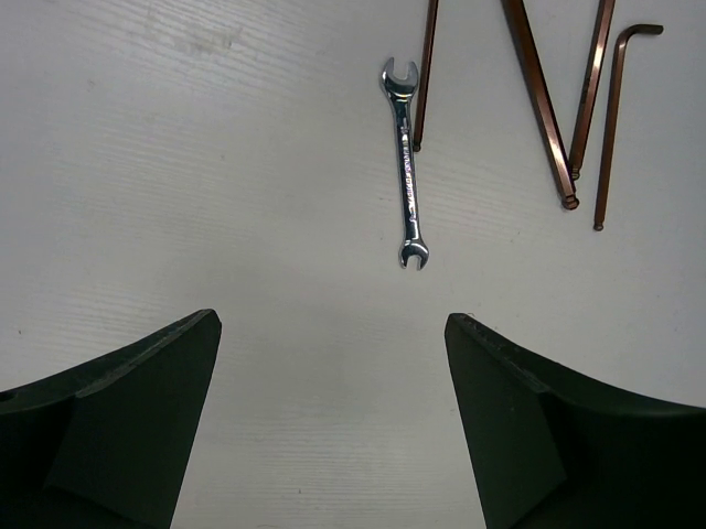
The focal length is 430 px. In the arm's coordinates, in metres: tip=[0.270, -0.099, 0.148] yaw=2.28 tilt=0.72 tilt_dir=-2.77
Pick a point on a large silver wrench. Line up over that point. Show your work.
Large silver wrench: pixel (400, 90)
Going straight down, the gripper lands at: (283, 254)
Offset right in the picture ≈ 0.075 m
Offset up in the picture ≈ 0.101 m
Picture right, in the arm's axes = (cos(yaw), sin(yaw)) = (cos(2.28), sin(2.28)) = (-0.651, 0.759)
Picture up, in the arm's axes = (-sin(yaw), cos(yaw)) = (-0.759, -0.651)
Move = offset right × picture right + offset up × picture up = 0.075 × (-0.651, 0.759) + 0.101 × (-0.759, -0.651) = (-0.125, -0.009) m
New position = tip + move = (0.270, -0.099) + (-0.125, -0.009) = (0.145, -0.108) m
Distance to move = √((-0.125)² + (-0.009)²) = 0.125 m
Lined up before the move (within 0.02 m)? 0.125 ≥ 0.02, so no
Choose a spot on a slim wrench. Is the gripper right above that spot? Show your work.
Slim wrench: pixel (641, 28)
Going straight down, the gripper lands at: (283, 254)
Offset right in the picture ≈ 0.249 m
Offset up in the picture ≈ 0.152 m
Picture right, in the arm's axes = (cos(yaw), sin(yaw)) = (cos(2.28), sin(2.28)) = (-0.651, 0.759)
Picture up, in the arm's axes = (-sin(yaw), cos(yaw)) = (-0.759, -0.651)
Move = offset right × picture right + offset up × picture up = 0.249 × (-0.651, 0.759) + 0.152 × (-0.759, -0.651) = (-0.277, 0.090) m
New position = tip + move = (0.270, -0.099) + (-0.277, 0.090) = (-0.007, -0.009) m
Distance to move = √((-0.277)² + 0.090²) = 0.291 m
Lined up (within 0.02 m)? 0.291 ≥ 0.02, so no
